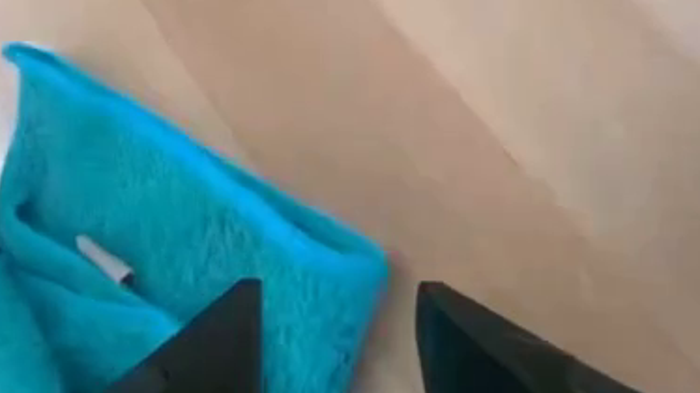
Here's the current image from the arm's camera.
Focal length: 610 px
what depth is the point at column 680, row 161 at
(Unit: centimeters) approx. 10.4 cm
what depth is the point at column 49, row 382 at
(Unit: centimeters) approx. 17.0 cm
what depth is the point at column 410, row 232 at
(Unit: centimeters) approx. 12.9 cm
